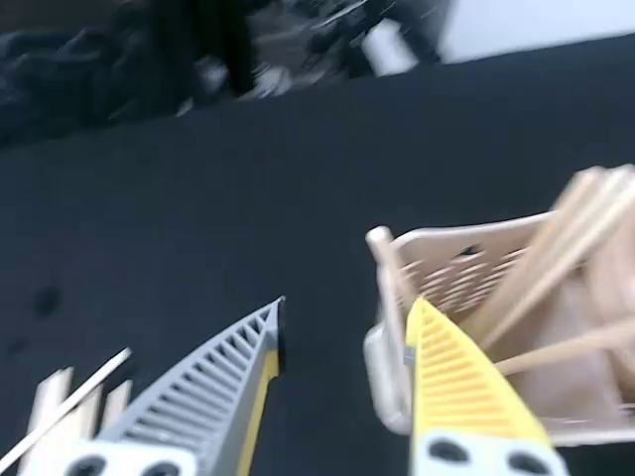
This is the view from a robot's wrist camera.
Operator: Pick the nearer of the surface at [67, 257] and the surface at [534, 119].
A: the surface at [534, 119]
B: the surface at [67, 257]
Robot: B: the surface at [67, 257]
Operator: I'd like the distance from the camera to the surface at [143, 244].
A: 8.3cm
B: 16.7cm
C: 4.1cm
D: 33.4cm
Robot: D: 33.4cm
Operator: Give an estimate of the distance between the surface at [67, 257] and the surface at [143, 244].
A: 8.3cm
B: 5.4cm
C: 2.3cm
D: 3.5cm
Robot: B: 5.4cm
Operator: In this picture, how far from the camera is the surface at [502, 197]?
A: 23.2cm
B: 53.0cm
C: 35.1cm
D: 15.4cm
Robot: C: 35.1cm
Operator: Give the depth of the surface at [617, 164] relative to the camera.
A: 36.5cm
B: 59.5cm
Robot: A: 36.5cm
